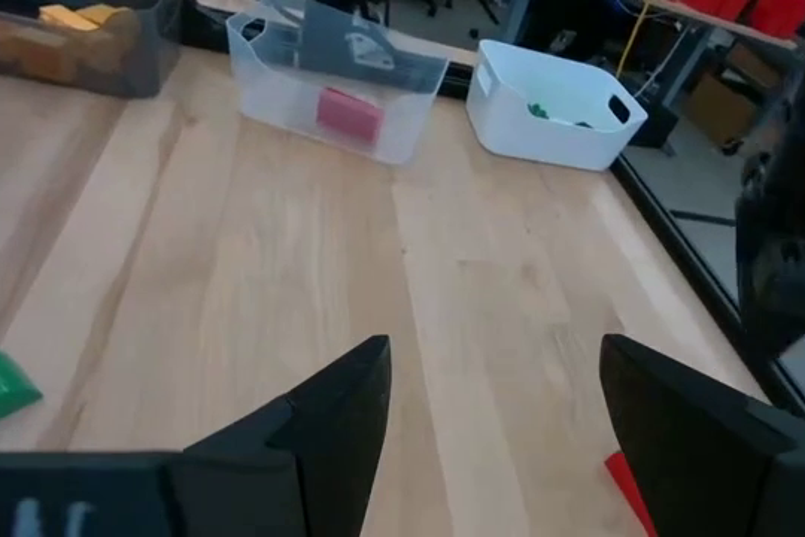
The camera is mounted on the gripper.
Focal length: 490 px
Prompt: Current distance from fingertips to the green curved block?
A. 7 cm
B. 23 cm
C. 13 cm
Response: B

